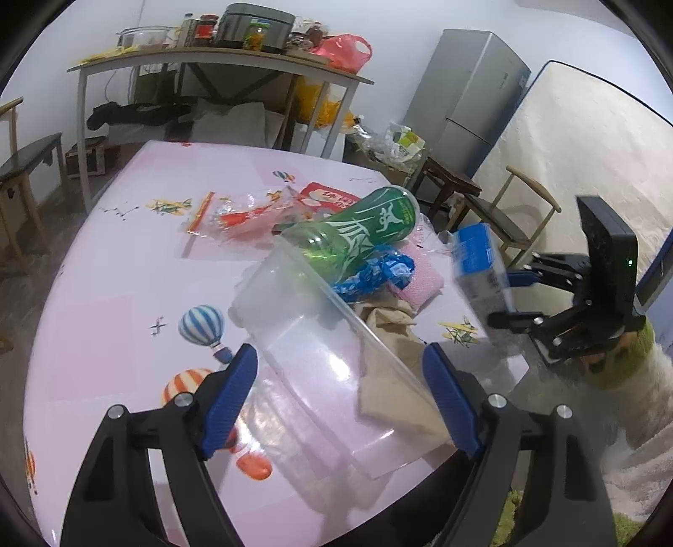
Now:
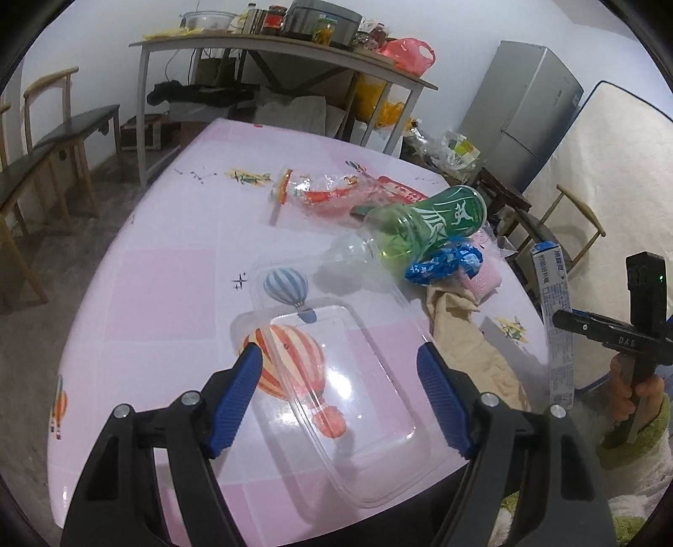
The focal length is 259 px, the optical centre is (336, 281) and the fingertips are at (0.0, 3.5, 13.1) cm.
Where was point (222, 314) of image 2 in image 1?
[141, 365]
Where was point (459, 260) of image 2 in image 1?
[385, 273]
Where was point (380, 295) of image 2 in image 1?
[302, 321]
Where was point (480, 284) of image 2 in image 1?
[416, 292]
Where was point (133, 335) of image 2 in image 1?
[71, 392]
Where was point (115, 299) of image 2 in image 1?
[53, 357]
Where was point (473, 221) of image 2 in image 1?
[403, 224]
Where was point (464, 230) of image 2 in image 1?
[394, 235]
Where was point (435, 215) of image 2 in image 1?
[354, 225]
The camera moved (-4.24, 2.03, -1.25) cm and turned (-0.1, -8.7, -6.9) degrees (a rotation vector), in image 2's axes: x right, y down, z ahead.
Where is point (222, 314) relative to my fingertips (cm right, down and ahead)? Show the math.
Same point in image 1: (141, 365)
Lens distortion: too large to triangulate
Depth ~ 17.9 cm
Right of the camera ~ -8.5 cm
Down from the camera ~ 2.5 cm
From the fingertips = (right, down, depth) - fingertips = (-8.5, 2.5, 17.9) - (0.0, 3.5, 13.1) = (-8.5, -1.0, 4.8) cm
Would the fingertips close on that exact spot? no
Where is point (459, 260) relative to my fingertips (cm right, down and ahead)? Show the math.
Same point in image 1: (385, 273)
Lens distortion: too large to triangulate
Depth ~ 24.1 cm
Right of the camera ~ 12.4 cm
Down from the camera ~ -2.1 cm
From the fingertips = (right, down, depth) - fingertips = (12.4, -2.1, 24.1) - (0.0, 3.5, 13.1) = (12.4, -5.6, 11.0) cm
Would the fingertips close on that exact spot? no
